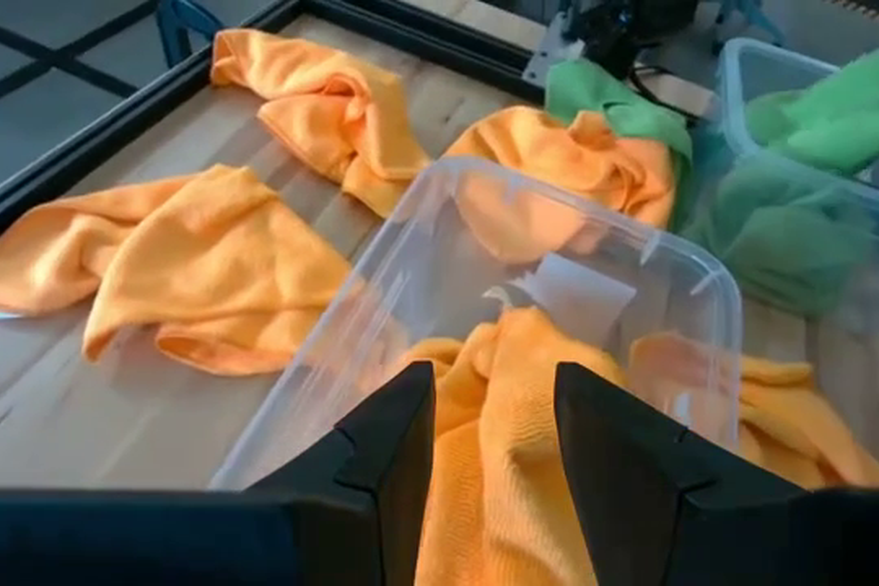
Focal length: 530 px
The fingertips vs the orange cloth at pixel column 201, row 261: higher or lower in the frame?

Lower

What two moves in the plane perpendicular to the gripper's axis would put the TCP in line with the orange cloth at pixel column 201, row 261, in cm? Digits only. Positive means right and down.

[-19.3, 4.9]

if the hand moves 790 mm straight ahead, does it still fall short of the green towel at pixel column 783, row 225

Nope

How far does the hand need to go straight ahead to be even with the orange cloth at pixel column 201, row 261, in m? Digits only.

0.268

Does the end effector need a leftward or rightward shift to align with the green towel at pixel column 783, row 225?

right

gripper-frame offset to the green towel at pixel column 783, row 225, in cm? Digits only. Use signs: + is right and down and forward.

[25.6, 3.4, 32.2]

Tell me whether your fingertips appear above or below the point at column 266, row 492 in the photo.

Above

